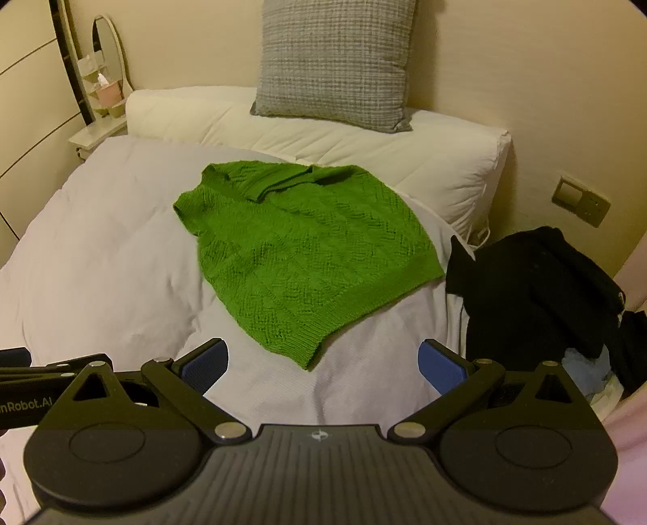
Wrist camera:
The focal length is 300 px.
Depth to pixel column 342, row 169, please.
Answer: Around 613 millimetres
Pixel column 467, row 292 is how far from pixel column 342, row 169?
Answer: Around 360 millimetres
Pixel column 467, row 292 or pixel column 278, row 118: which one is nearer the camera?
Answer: Pixel column 467, row 292
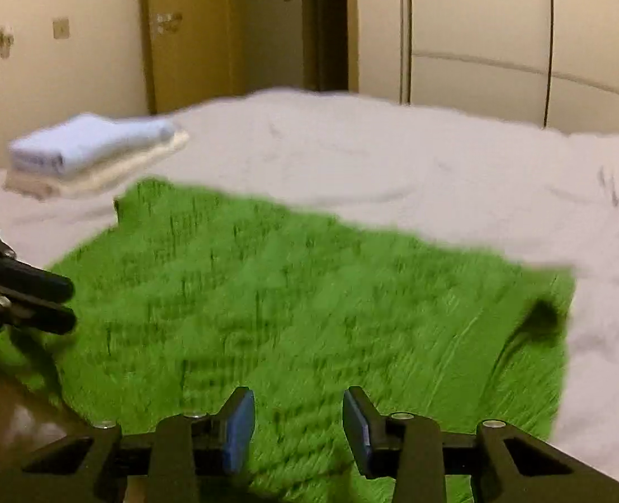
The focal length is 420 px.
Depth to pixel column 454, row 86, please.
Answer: Around 1937 millimetres
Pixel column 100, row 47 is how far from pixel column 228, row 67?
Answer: Around 779 millimetres
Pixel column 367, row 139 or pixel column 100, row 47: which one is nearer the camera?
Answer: Pixel column 367, row 139
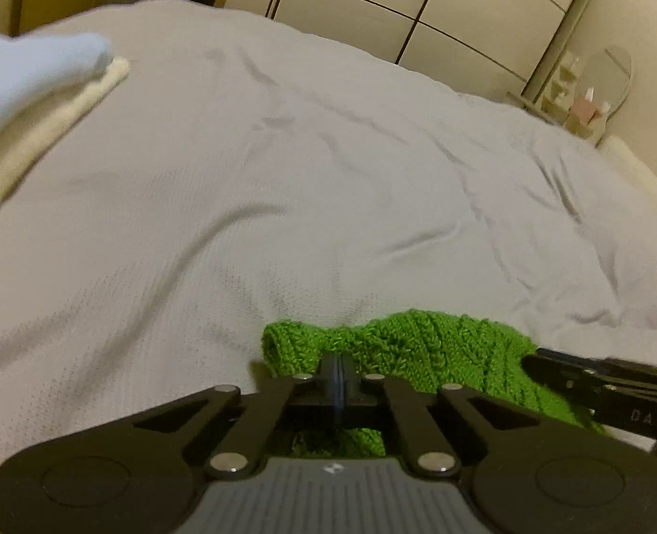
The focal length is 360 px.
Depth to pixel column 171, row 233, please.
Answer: Around 201 millimetres
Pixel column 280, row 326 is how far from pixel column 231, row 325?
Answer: Around 30 millimetres
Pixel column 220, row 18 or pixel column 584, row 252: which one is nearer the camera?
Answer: Pixel column 584, row 252
